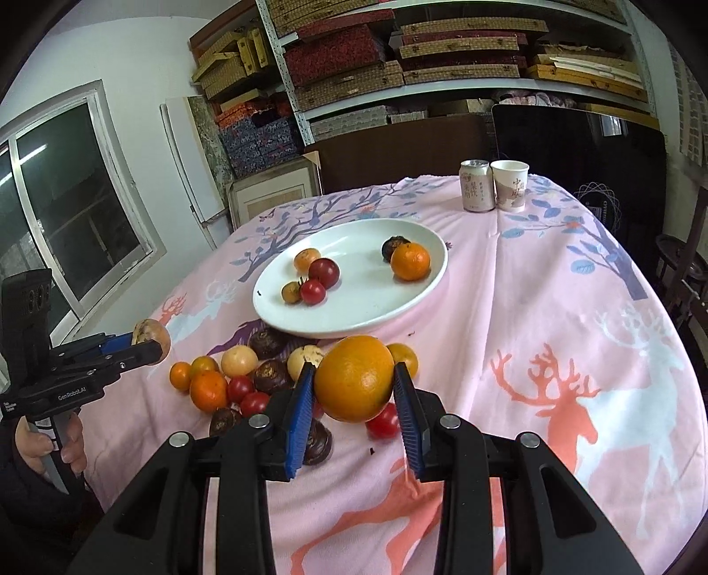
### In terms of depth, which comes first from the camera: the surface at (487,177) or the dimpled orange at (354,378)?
dimpled orange at (354,378)

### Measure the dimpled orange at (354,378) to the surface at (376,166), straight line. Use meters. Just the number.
1.287

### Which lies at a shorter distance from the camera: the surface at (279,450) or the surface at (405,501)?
surface at (279,450)

